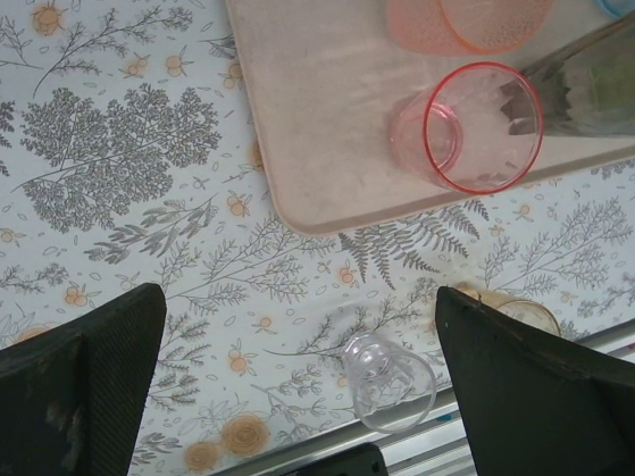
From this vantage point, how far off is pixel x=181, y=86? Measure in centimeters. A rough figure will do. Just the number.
34
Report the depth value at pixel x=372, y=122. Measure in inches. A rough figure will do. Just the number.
14
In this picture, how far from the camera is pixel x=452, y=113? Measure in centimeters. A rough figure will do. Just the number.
37
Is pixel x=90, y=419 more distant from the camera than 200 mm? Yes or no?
no
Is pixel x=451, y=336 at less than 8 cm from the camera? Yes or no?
no
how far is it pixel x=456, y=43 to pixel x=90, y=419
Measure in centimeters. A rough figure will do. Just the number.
27
